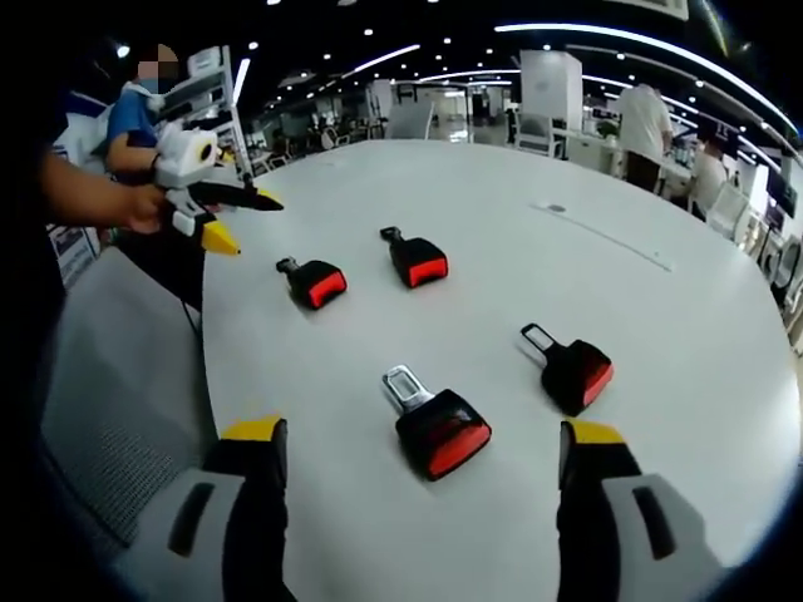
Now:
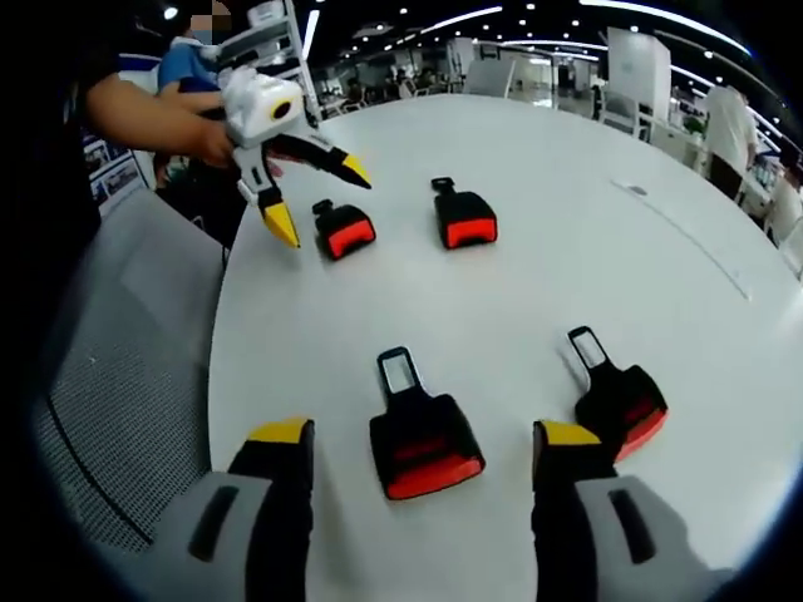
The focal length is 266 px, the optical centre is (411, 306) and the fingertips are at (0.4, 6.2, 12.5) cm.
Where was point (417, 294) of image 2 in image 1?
[395, 326]
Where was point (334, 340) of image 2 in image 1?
[336, 373]
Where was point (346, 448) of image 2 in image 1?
[376, 452]
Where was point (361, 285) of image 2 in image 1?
[345, 327]
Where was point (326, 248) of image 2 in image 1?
[306, 301]
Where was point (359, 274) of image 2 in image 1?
[340, 318]
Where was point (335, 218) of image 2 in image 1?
[307, 274]
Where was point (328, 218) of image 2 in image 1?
[299, 275]
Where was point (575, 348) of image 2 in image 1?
[528, 339]
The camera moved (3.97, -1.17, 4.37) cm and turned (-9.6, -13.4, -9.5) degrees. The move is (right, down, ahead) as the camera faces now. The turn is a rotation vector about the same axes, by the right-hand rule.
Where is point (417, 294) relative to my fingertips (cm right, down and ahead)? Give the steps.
In image 1: (395, 326)
Lens distortion: small
With the camera's turn undone = (395, 326) rotated by (9.6, 13.4, 9.5) degrees = (458, 284)
Shift in x = 458 − 417 = 41 px
Pixels from centre = 458 − 411 = 47 px
Depth = (focal length × move right − pixels from centre × move ahead) / shift = (266 × 3.97 − 47 × 4.37) / 41 = (1056.02 − 205.39) / 41 = 850.63 / 41 = 20.7 cm
Right of the camera = (x − centre x) × depth / focal length = (417 − 411) × 20.7 / 266 = 0.5 cm
Down from the camera = (y − centre y) × depth / focal length = (294 − 306) × 20.7 / 266 = -0.9 cm
Offset = (right, down, depth) − fingertips = (0.5, -0.9, 20.7) − (0.4, 6.2, 12.5) = (0.1, -7.1, 8.2) cm
Would the fingertips close on that exact spot? no
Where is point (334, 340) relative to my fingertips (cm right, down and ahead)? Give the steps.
In image 1: (336, 373)
Lens distortion: small
With the camera's turn undone = (336, 373) rotated by (9.6, 13.4, 9.5) degrees = (395, 318)
Shift in x = 395 − 334 = 61 px
Pixels from centre = 395 − 411 = -16 px
Depth = (focal length × move right − pixels from centre × move ahead) / shift = (266 × 3.97 − (-16) × 4.37) / 61 = (1056.02 − (-69.92)) / 61 = 1125.94 / 61 = 18.5 cm
Right of the camera ≈ -5.6 cm
Down from the camera ≈ 2.5 cm
Offset = (right, down, depth) − fingertips = (-5.6, 2.5, 18.5) − (0.4, 6.2, 12.5) = (-6.0, -3.7, 6.0) cm
Would the fingertips close on that exact spot? no
